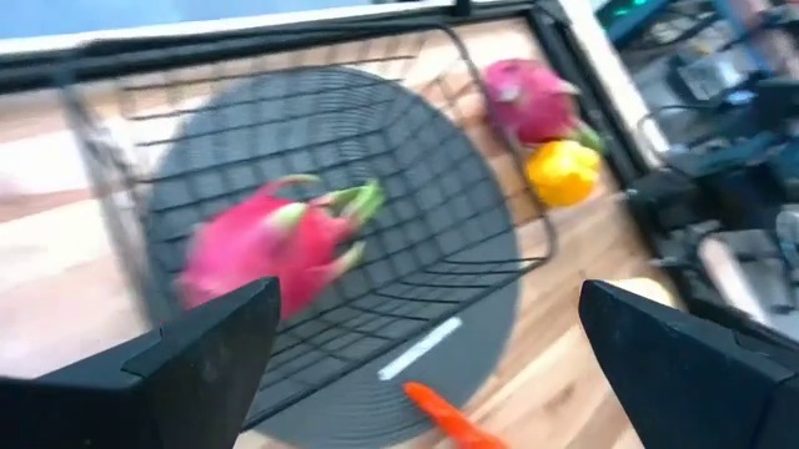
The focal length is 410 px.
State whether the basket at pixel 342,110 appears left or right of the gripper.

Left

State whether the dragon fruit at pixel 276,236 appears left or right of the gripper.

Left

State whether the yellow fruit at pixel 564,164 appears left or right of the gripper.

Right

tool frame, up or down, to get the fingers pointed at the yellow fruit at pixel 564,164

Down

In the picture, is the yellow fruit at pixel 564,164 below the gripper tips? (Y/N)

N

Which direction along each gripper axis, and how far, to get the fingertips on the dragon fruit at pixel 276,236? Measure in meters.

Left 0.094 meters, down 0.041 meters and forward 0.153 meters

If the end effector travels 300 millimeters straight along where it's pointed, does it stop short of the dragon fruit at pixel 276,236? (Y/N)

N

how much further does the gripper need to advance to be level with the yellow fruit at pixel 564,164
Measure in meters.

0.365 meters

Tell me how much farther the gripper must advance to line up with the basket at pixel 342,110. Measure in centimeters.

34.3 centimeters

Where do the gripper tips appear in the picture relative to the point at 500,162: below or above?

Below

